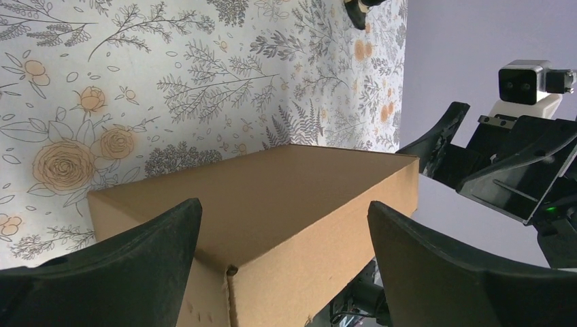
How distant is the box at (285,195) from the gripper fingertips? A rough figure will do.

About 0.06 metres.

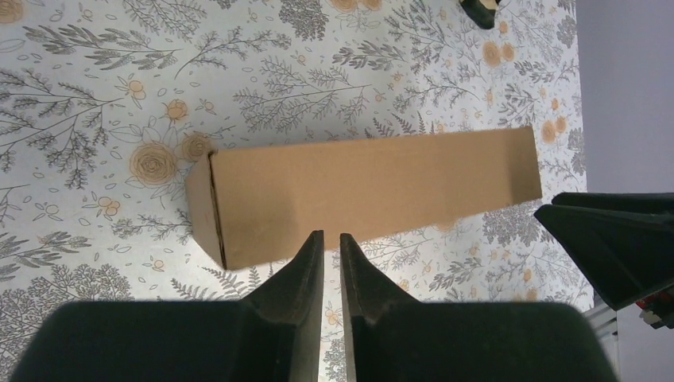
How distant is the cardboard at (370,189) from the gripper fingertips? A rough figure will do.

About 0.06 metres.

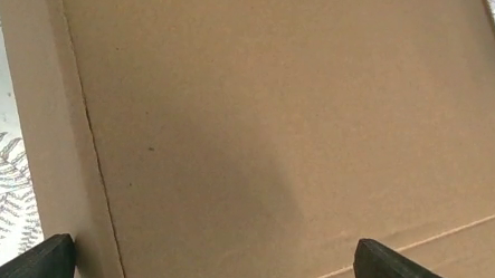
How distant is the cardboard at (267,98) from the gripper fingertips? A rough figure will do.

About 0.05 metres.

